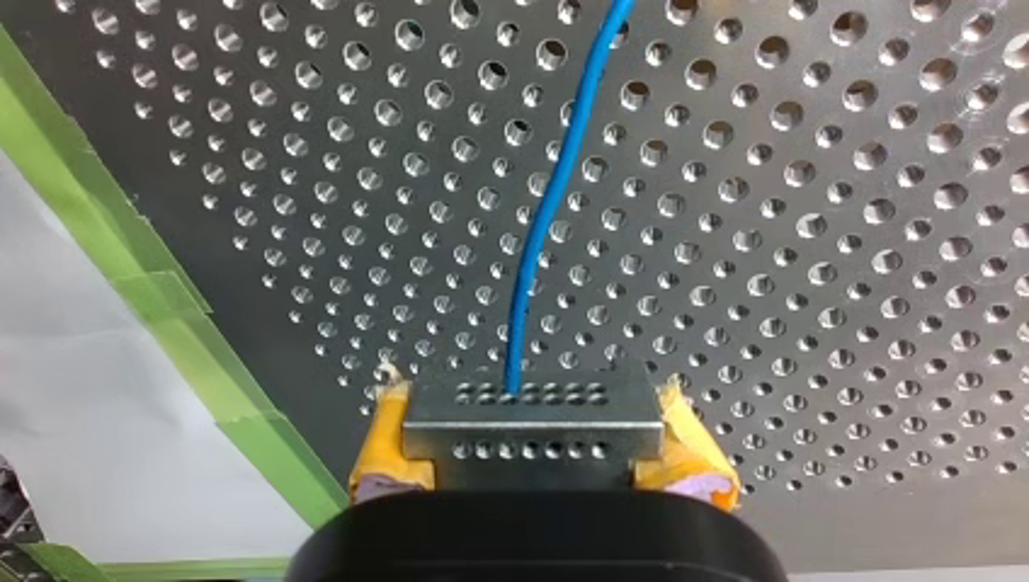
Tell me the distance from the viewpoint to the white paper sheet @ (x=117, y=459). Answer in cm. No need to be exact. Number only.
45

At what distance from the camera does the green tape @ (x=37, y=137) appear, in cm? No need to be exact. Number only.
29

